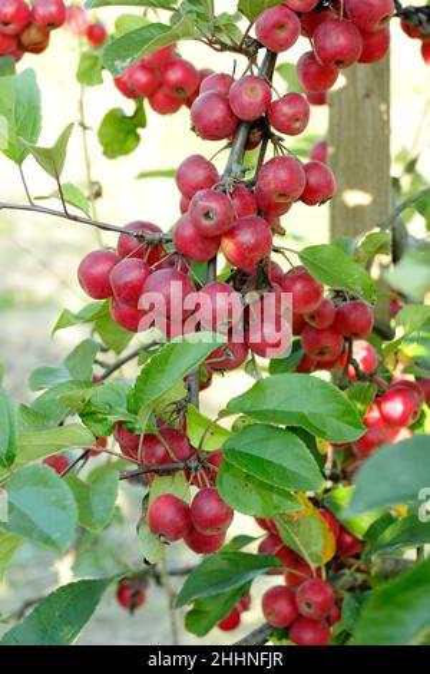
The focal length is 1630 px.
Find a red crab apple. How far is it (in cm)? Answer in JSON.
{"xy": [247, 243], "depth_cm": 79.1}
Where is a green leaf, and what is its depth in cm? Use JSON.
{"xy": [301, 406], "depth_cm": 76.2}
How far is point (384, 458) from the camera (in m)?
0.619
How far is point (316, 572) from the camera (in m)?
1.011
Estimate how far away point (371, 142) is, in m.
1.129
